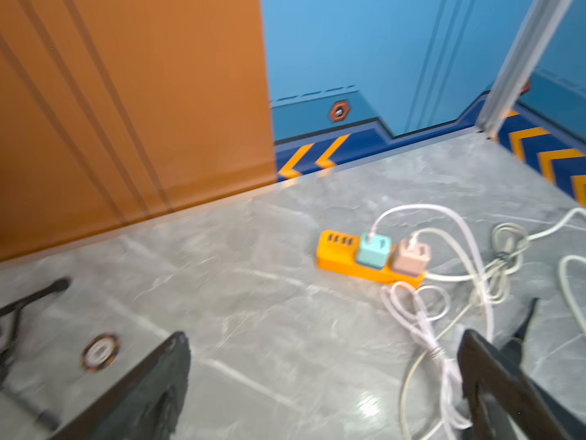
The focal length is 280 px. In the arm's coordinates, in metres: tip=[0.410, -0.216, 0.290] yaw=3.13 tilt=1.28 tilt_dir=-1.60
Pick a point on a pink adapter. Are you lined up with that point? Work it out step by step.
Pink adapter: pixel (410, 255)
Where the gripper would land if lowered vertically: below the image
Error right in the image: about 0.124 m
Error up in the image: about 0.171 m
Image right, in the arm's axes = (cos(yaw), sin(yaw)) = (cos(3.13), sin(3.13)) = (-1.000, 0.012)
Image up, in the arm's axes = (-sin(yaw), cos(yaw)) = (-0.012, -1.000)
Move = error right * image right + error up * image up = 0.124 * (-1.000, 0.012) + 0.171 * (-0.012, -1.000) = (-0.126, -0.170) m
Goal = tip + move = (0.410, -0.216) + (-0.126, -0.170) = (0.284, -0.386) m
Length of the move = sqrt((-0.126)^2 + (-0.170)^2) = 0.212 m
Lined up (within 0.02 m)? 0.212 >= 0.02, so no
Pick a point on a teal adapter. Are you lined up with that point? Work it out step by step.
Teal adapter: pixel (374, 248)
Where the gripper would land if lowered vertically: below the image
Error right in the image: about 0.078 m
Error up in the image: about 0.183 m
Image right, in the arm's axes = (cos(yaw), sin(yaw)) = (cos(3.13), sin(3.13)) = (-1.000, 0.012)
Image up, in the arm's axes = (-sin(yaw), cos(yaw)) = (-0.012, -1.000)
Move = error right * image right + error up * image up = 0.078 * (-1.000, 0.012) + 0.183 * (-0.012, -1.000) = (-0.080, -0.182) m
Goal = tip + move = (0.410, -0.216) + (-0.080, -0.182) = (0.330, -0.398) m
Length of the move = sqrt((-0.080)^2 + (-0.182)^2) = 0.199 m
Lined up (within 0.02 m)? 0.199 >= 0.02, so no
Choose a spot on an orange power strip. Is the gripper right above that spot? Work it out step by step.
Orange power strip: pixel (337, 261)
Where the gripper would land if lowered vertically: below the image
Error right in the image: about 0.033 m
Error up in the image: about 0.191 m
Image right, in the arm's axes = (cos(yaw), sin(yaw)) = (cos(3.13), sin(3.13)) = (-1.000, 0.012)
Image up, in the arm's axes = (-sin(yaw), cos(yaw)) = (-0.012, -1.000)
Move = error right * image right + error up * image up = 0.033 * (-1.000, 0.012) + 0.191 * (-0.012, -1.000) = (-0.035, -0.191) m
Goal = tip + move = (0.410, -0.216) + (-0.035, -0.191) = (0.375, -0.407) m
Length of the move = sqrt((-0.035)^2 + (-0.191)^2) = 0.194 m
Lined up (within 0.02 m)? 0.194 >= 0.02, so no
